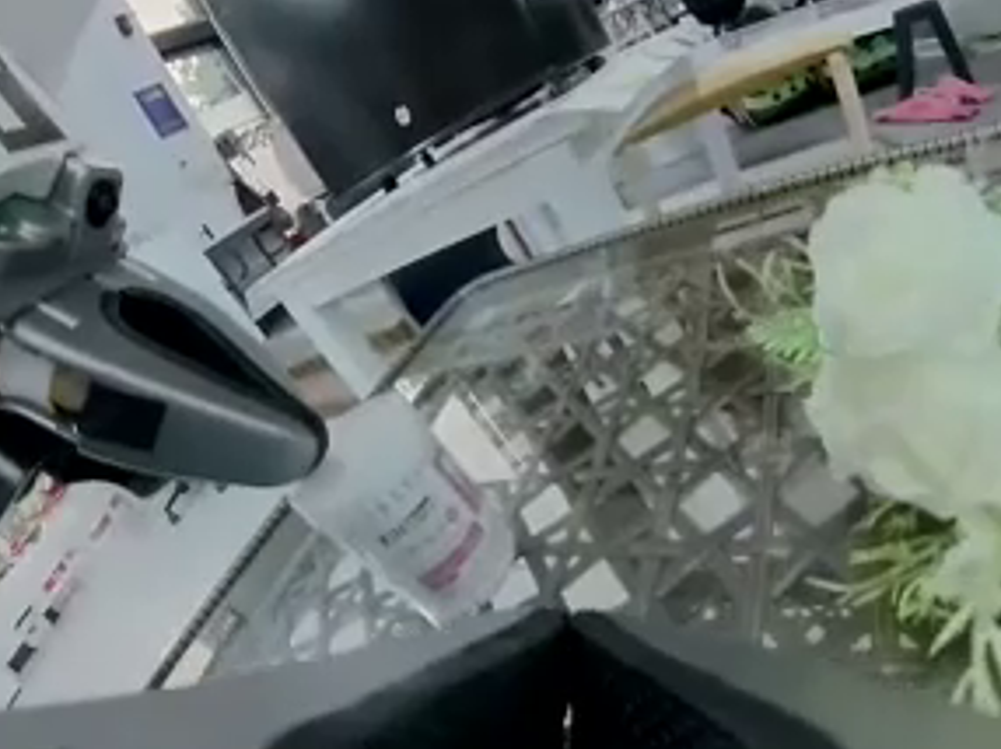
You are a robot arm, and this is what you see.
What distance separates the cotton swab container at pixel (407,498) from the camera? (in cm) About 18.0 centimeters.
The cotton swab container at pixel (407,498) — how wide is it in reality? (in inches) About 2.1 inches.
